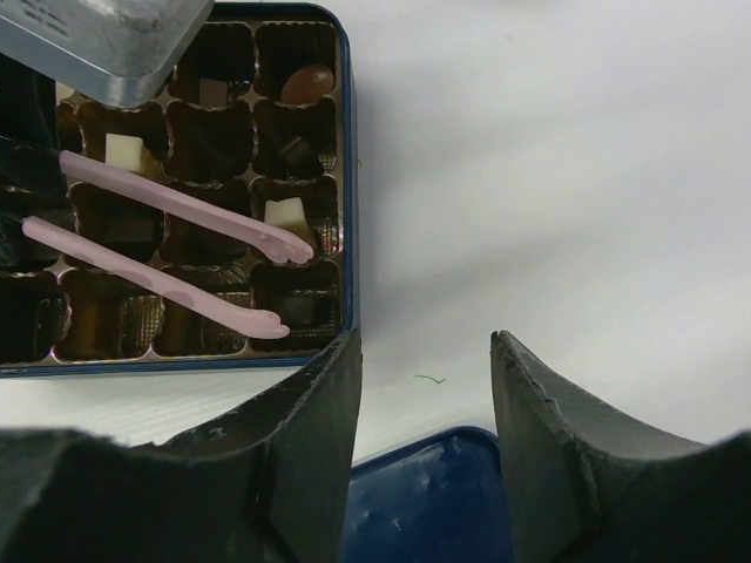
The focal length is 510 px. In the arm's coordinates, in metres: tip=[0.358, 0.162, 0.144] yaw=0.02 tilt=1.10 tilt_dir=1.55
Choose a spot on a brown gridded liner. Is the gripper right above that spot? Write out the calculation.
Brown gridded liner: pixel (51, 313)
Where the gripper would land: (407, 364)
Offset right in the picture: about -0.192 m
Offset up in the picture: about 0.026 m
Picture right, in the arm's axes = (cos(yaw), sin(yaw)) = (cos(0.02), sin(0.02)) = (1.000, 0.020)
Picture up, in the arm's axes = (-sin(yaw), cos(yaw)) = (-0.020, 1.000)
Move = offset right * picture right + offset up * picture up = -0.192 * (1.000, 0.020) + 0.026 * (-0.020, 1.000) = (-0.193, 0.022) m
Target = tip + move = (0.358, 0.162) + (-0.193, 0.022) = (0.165, 0.184) m
Length of the move = sqrt((-0.193)^2 + 0.022^2) = 0.194 m
Lined up (within 0.02 m)? 0.194 >= 0.02, so no
